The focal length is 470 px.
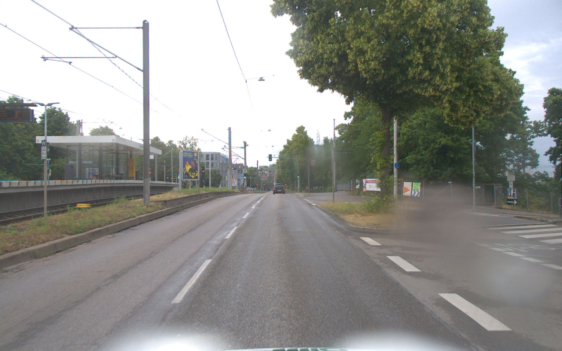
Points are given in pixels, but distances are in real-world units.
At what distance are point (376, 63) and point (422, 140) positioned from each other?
21577 mm

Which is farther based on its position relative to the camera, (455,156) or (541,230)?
(455,156)

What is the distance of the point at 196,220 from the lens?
16363mm

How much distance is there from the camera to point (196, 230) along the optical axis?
1334 centimetres

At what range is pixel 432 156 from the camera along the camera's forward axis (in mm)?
34966

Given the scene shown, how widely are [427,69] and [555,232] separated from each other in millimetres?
6280

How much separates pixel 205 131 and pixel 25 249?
47.2 m

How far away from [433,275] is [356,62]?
912 cm

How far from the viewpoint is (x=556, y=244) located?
11314mm

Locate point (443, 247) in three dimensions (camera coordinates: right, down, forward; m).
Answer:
(3.42, 1.56, 10.23)

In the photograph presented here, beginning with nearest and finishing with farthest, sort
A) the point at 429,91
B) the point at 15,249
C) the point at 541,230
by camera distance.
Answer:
the point at 15,249, the point at 429,91, the point at 541,230

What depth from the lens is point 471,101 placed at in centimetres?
1570

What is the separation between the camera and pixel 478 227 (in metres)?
15.8

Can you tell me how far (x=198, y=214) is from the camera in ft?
63.7

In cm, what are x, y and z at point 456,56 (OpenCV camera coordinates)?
(539, -351, 1494)

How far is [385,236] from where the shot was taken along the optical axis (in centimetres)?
1209

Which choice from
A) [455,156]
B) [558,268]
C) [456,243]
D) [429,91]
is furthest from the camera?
[455,156]

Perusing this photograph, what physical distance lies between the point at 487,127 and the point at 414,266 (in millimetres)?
28626

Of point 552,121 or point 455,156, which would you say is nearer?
point 455,156

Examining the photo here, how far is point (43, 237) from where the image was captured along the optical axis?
9.98 m

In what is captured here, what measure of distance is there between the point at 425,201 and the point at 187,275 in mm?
29395

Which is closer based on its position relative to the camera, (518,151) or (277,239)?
(277,239)

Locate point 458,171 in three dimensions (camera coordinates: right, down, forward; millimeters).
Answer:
(12929, -74, 35258)
